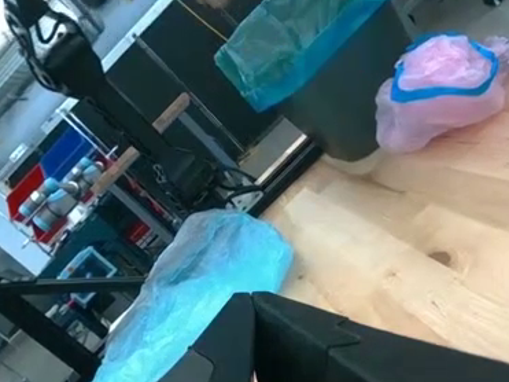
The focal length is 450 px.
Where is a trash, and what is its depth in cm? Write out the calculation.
Position in the image: (442, 94)
Opposite edges: (422, 39), (461, 125)
Span in the image = sqrt((461 - 422)^2 + (125 - 39)^2) = 94 px
True span ≈ 9.8 cm
Distance from the camera = focal length * true span / span in the image = 450 * 9.8 / 94 = 46.9 cm
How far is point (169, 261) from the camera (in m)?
0.705
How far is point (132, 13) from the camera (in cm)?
402.4
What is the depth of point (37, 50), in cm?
62.4
